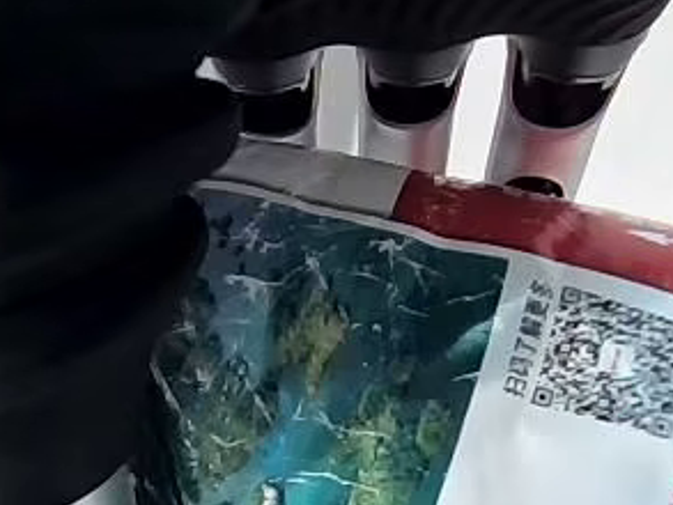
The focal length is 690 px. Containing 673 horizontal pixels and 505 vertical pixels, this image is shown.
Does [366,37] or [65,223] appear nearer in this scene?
[65,223]

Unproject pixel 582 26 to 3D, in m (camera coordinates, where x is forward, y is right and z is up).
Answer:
(0.085, 0.027, 0.024)

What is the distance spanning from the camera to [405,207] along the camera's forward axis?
82 mm

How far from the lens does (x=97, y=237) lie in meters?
0.050

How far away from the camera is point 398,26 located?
80 millimetres

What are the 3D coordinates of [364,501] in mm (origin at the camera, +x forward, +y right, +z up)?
(65, 3, -24)

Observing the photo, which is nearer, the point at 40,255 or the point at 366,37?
the point at 40,255

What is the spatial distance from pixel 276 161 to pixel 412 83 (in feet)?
0.143

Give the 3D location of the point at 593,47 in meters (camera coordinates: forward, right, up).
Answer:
(0.093, 0.031, 0.024)

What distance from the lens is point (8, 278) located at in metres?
0.047

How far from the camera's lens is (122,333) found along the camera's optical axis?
54 millimetres

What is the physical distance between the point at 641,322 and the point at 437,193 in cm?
2.7

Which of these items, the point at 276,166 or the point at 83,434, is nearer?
the point at 83,434

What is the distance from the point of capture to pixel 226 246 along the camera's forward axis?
0.259ft

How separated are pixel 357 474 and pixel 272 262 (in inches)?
1.00

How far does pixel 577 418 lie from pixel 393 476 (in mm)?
18

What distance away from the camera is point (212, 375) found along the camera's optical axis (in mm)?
73

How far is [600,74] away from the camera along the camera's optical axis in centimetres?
10.9

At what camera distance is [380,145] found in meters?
0.140
